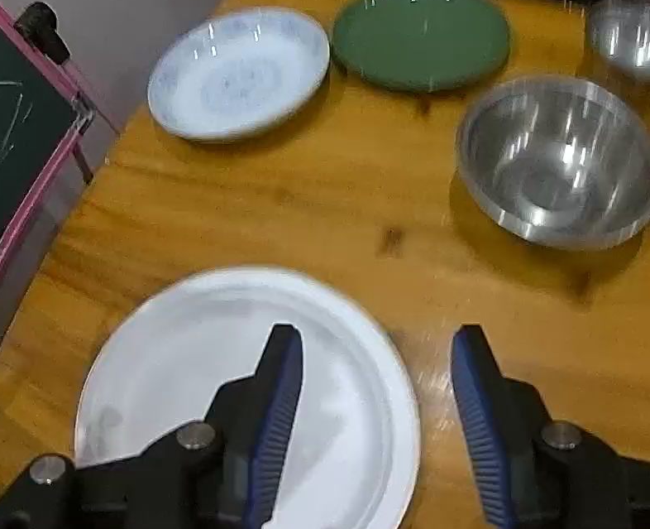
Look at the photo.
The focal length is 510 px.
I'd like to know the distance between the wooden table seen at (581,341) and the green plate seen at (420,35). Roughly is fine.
Close to 33 centimeters.
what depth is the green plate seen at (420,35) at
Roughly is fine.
46 centimeters.
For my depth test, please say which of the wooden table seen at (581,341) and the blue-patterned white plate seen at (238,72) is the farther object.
It's the blue-patterned white plate.
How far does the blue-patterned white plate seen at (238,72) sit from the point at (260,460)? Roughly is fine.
They're about 45 centimeters apart.
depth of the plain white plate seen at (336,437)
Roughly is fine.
I'd estimate 30 centimeters.
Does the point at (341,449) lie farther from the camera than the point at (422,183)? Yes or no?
no
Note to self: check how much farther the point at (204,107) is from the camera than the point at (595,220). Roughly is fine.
It's 13 centimeters deeper.
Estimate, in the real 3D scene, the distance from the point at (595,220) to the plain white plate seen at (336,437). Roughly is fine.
My estimate is 23 centimeters.
